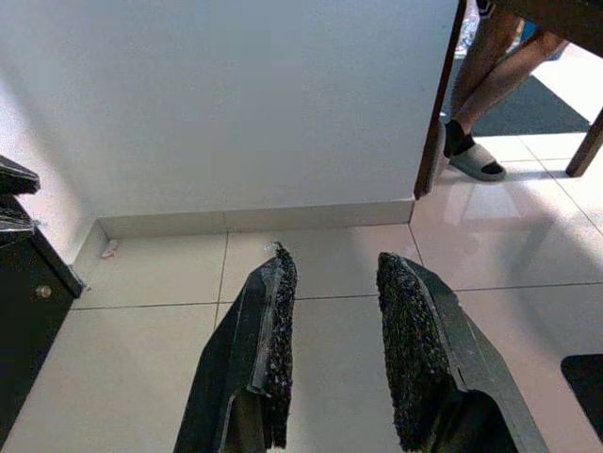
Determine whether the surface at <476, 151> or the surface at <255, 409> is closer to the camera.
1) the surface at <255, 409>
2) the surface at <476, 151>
1) the surface at <255, 409>
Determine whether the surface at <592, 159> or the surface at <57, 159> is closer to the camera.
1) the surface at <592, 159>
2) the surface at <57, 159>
2) the surface at <57, 159>
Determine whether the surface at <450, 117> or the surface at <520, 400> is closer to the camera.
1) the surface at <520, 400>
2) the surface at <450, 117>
1) the surface at <520, 400>
